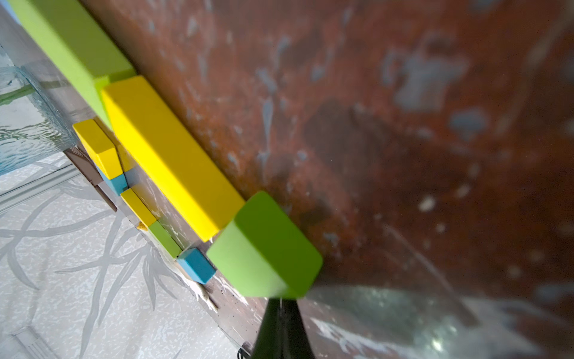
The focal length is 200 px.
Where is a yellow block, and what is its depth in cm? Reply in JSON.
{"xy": [98, 145], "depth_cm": 17.0}
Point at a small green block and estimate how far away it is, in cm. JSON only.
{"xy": [156, 228], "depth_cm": 25.6}
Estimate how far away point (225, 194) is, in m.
0.073
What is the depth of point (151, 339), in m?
0.670
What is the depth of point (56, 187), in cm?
65.3
